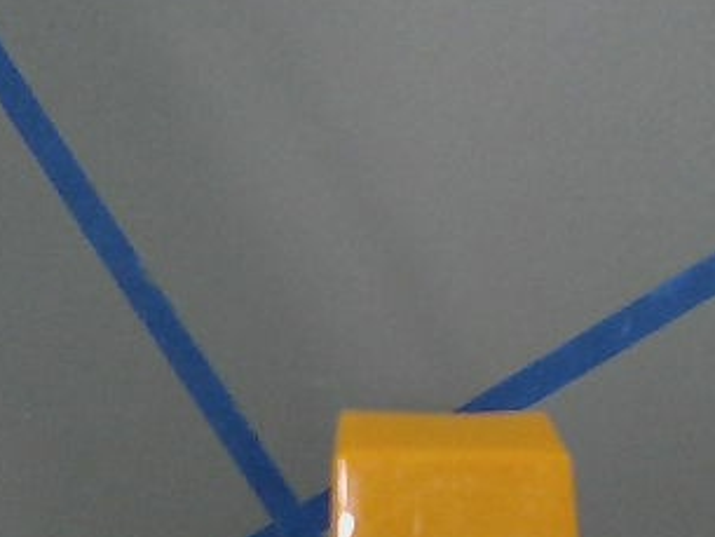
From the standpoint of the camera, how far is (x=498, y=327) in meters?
0.301

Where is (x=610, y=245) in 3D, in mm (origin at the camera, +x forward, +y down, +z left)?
(293, -6, -68)

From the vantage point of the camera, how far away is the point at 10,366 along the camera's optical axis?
1.063ft

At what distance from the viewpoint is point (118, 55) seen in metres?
0.308

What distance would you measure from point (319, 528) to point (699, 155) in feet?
0.483

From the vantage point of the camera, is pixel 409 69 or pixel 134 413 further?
pixel 134 413

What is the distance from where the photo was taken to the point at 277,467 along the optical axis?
12.40 inches

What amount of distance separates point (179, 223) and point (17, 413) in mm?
75

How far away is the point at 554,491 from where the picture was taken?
5.97 inches

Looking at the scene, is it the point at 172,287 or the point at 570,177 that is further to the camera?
the point at 172,287

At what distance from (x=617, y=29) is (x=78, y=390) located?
0.184 metres

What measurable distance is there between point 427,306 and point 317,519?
0.225 feet

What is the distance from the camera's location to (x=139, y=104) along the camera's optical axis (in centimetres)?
30.9

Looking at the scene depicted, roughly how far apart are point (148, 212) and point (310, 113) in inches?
2.17

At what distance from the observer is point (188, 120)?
0.307 m

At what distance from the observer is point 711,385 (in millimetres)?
294

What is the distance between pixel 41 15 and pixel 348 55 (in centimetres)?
9.1

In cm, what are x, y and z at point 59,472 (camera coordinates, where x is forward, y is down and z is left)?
(32.5, 5.9, 8.7)

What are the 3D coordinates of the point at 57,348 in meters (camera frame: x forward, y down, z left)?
(0.321, 0.023, 0.088)

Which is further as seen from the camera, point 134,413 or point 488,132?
point 134,413

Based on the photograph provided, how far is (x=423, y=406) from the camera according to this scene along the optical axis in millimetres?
306
